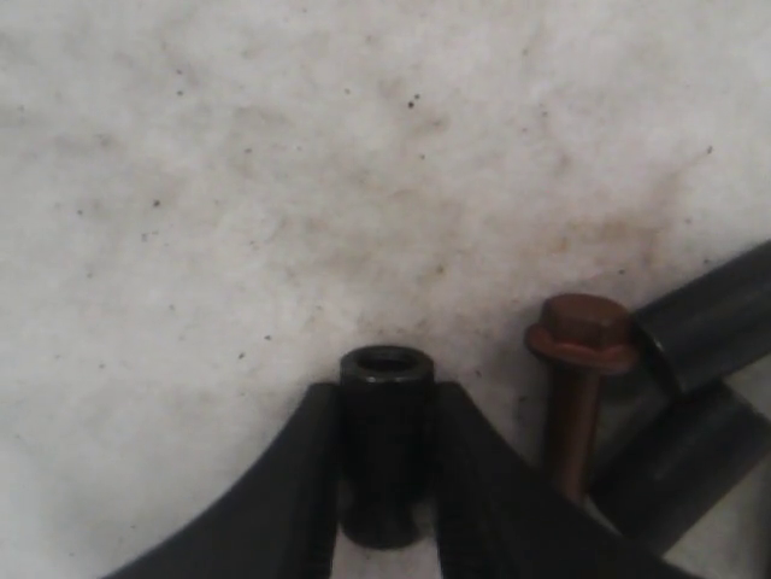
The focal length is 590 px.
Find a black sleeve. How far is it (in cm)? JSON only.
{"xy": [386, 448], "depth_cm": 10.5}
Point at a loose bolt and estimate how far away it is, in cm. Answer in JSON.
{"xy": [581, 375], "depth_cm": 10.7}
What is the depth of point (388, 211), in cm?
11.3
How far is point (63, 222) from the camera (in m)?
0.112
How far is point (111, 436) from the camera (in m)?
0.120
